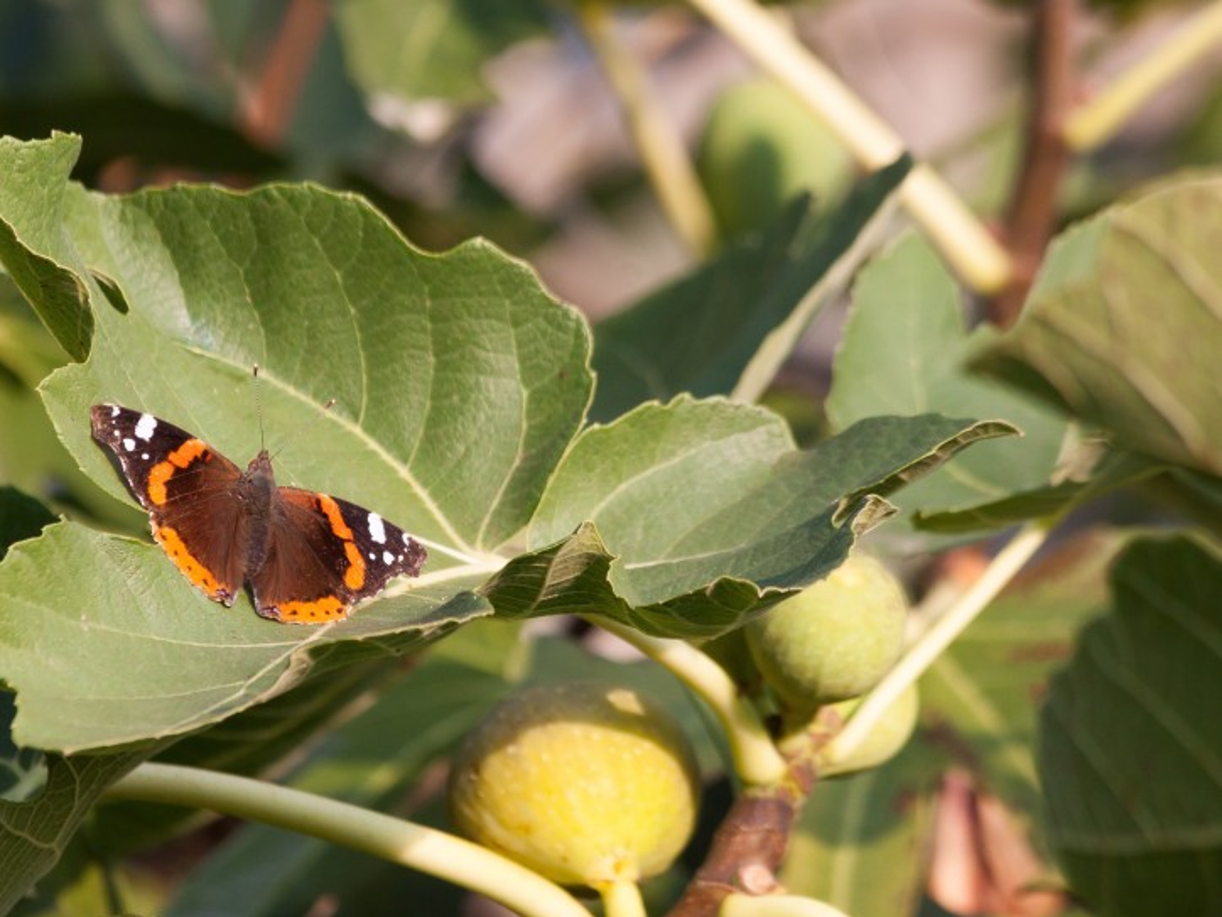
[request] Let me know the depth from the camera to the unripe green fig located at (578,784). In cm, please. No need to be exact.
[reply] approx. 43cm
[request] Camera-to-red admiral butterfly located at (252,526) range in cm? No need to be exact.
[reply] approx. 44cm
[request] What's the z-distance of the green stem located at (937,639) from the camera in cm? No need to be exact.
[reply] approx. 45cm
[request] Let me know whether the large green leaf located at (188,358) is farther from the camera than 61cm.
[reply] no
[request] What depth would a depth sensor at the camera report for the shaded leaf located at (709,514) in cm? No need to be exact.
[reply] approx. 44cm
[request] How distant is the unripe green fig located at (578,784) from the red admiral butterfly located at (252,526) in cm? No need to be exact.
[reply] approx. 7cm
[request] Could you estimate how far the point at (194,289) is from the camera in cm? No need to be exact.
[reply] approx. 44cm
